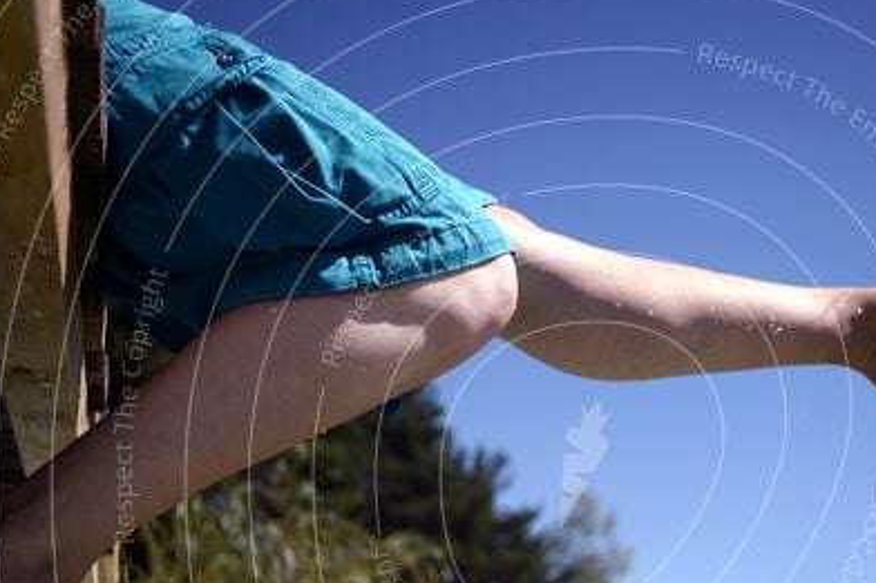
In this image, the depth of the turquoise shorts is roughly 1.8 m.
